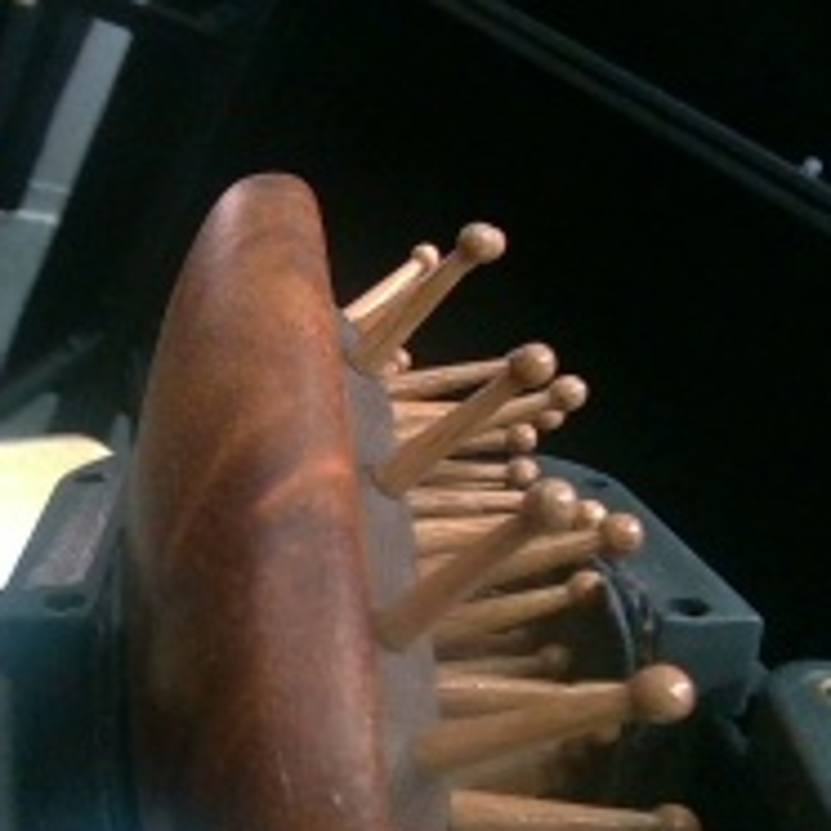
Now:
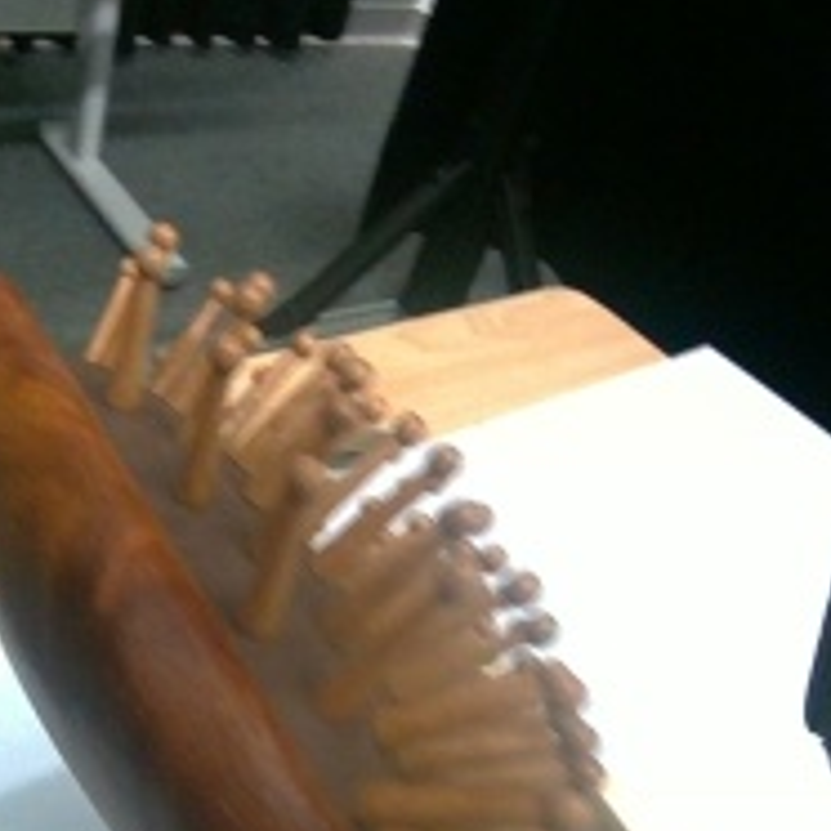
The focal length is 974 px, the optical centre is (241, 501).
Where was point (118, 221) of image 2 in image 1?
out of view
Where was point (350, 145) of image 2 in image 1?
[11, 308]
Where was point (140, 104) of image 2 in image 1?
out of view
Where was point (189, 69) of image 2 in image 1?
out of view
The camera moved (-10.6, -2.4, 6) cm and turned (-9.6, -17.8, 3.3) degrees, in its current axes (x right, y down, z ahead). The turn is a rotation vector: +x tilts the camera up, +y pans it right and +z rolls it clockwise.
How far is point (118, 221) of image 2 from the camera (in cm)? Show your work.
In image 1: out of view, so can't triangulate
Depth ≈ 159.4 cm
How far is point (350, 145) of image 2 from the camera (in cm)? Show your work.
In image 1: (11, 308)
Lens distortion: small
Corrected for the turn = (11, 308) rotated by (9.6, 17.8, -3.3) degrees = (299, 143)
Shift in x = 299 - 350 = -51 px
Pixels from centre = 299 - 241 = 58 px
Depth = (focal length * move right - pixels from centre * move ahead) / shift = (974 * (-10.6) - 58 * 6) / (-51) = (-10324.4 - 348) / (-51) = -10672.4 / (-51) = 209.3 cm
